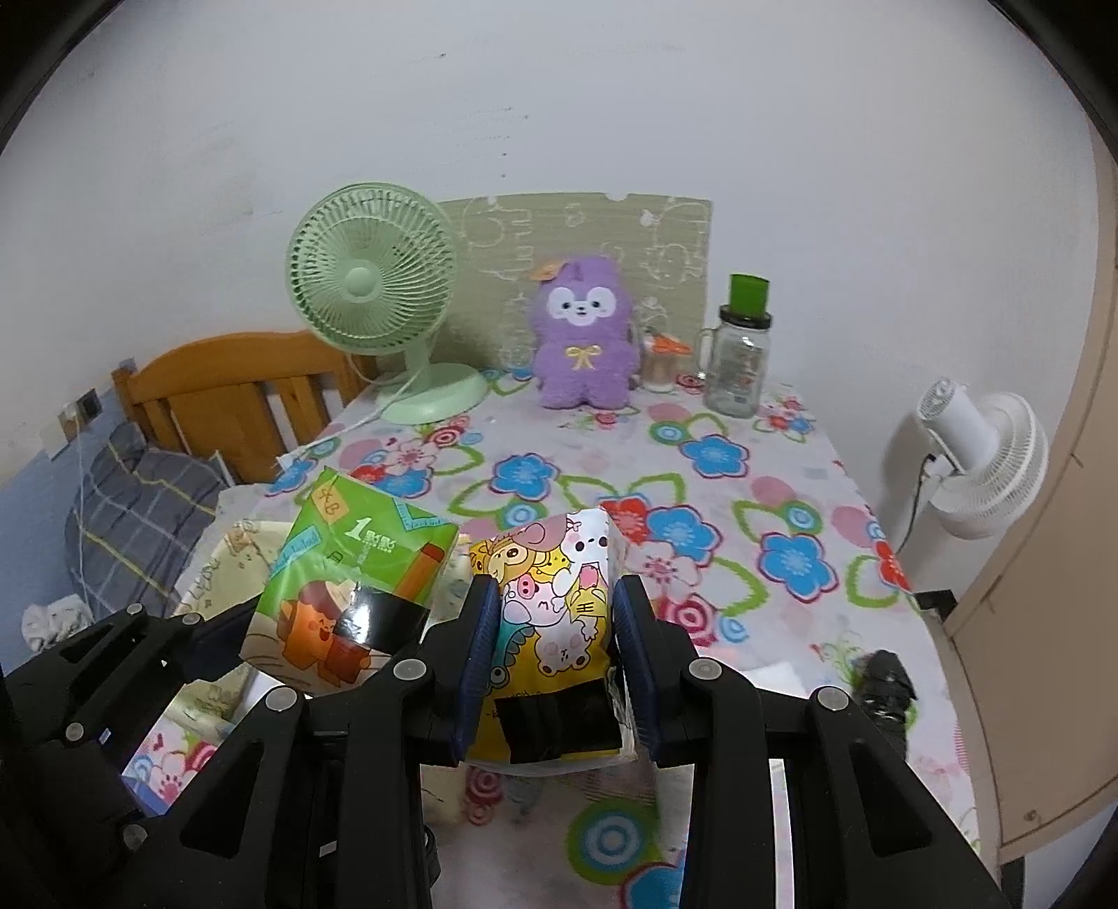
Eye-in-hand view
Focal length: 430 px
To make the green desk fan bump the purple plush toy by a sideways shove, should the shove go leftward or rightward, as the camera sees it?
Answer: rightward
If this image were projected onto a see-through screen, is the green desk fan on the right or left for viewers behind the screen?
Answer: right
